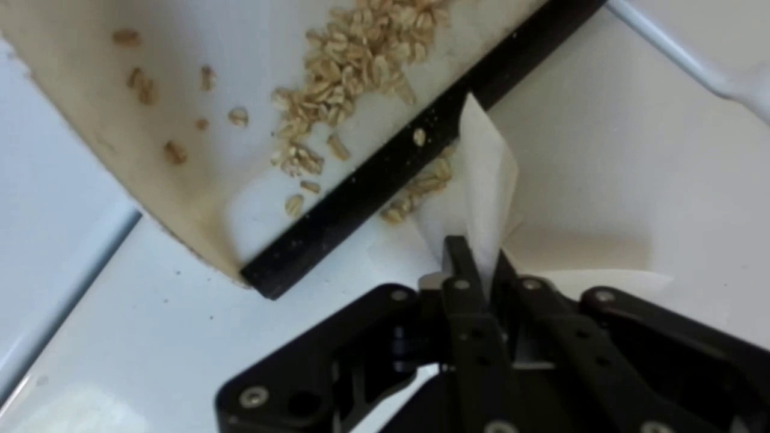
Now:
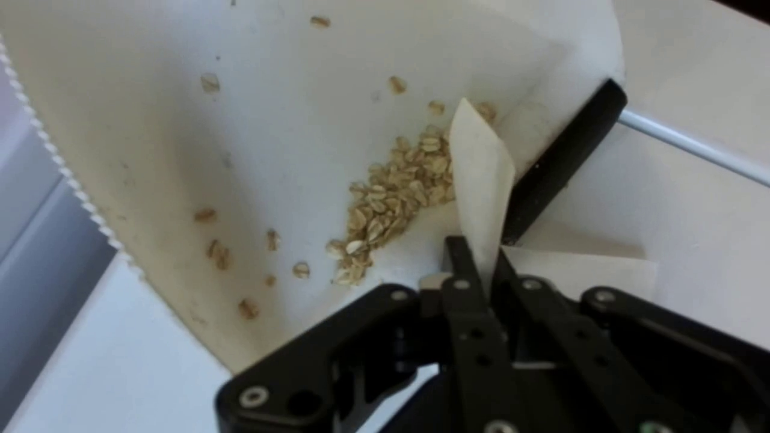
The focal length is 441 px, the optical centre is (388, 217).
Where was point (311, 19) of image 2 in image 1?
out of view
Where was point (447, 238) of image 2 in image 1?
on the gripper
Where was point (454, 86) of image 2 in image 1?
out of view
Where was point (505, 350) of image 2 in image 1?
on the gripper
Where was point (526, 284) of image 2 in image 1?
on the gripper
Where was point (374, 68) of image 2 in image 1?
out of view
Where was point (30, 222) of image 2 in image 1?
out of view
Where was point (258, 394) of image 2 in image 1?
on the gripper
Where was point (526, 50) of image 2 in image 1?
out of view
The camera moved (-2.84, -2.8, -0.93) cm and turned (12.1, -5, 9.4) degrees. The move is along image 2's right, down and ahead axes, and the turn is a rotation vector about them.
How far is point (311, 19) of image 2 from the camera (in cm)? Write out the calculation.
In image 1: out of view, so can't triangulate
Depth ≈ 21.0 cm
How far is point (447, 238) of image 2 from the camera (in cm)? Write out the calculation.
In image 1: it moves with the camera, so can't triangulate
Depth ≈ 16.5 cm
